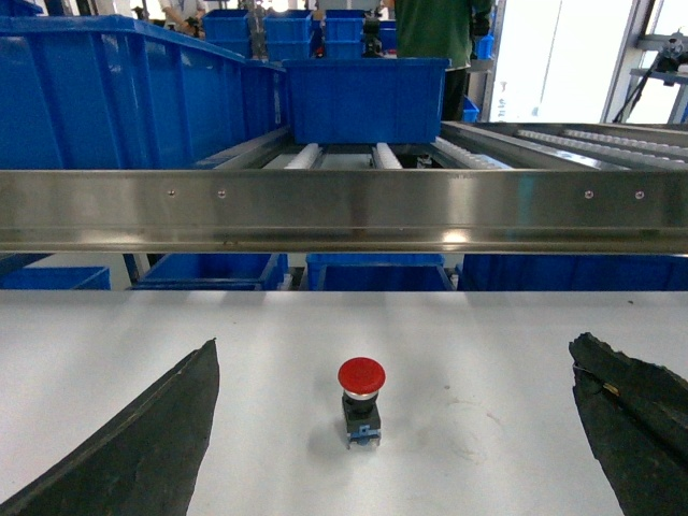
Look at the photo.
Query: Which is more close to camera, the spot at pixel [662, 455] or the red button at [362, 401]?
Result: spot at pixel [662, 455]
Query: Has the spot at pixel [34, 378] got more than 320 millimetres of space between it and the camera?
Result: yes
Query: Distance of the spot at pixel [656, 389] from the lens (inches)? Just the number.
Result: 3.1
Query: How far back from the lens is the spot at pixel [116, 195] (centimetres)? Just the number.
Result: 47.0
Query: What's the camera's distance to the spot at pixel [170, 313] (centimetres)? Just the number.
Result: 53.2
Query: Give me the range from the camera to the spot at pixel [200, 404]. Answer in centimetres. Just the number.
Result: 9.1
